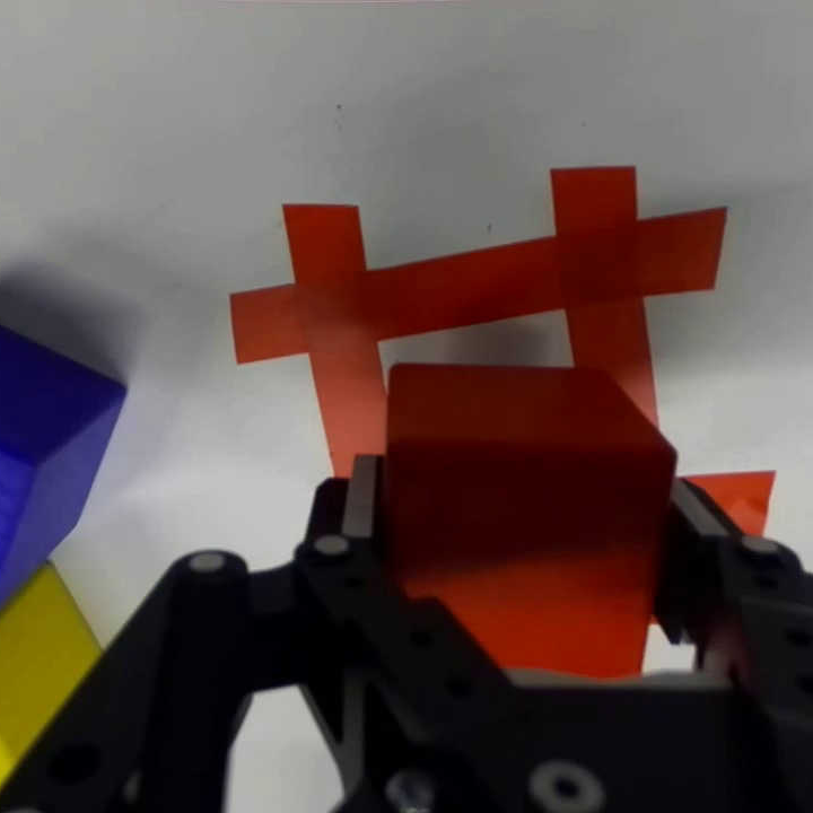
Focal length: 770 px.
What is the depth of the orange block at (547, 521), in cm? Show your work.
Physical size ≈ 4.9 cm
Edges: (387, 514), (661, 526)
Apparent size = √((661 - 387)² + (526 - 514)²) = 274 px
Depth = focal length × physical size / apparent size = 770 × 4.9 / 274 = 13.8 cm
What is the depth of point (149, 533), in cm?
22.6
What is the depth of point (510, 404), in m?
0.16
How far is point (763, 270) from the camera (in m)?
0.18
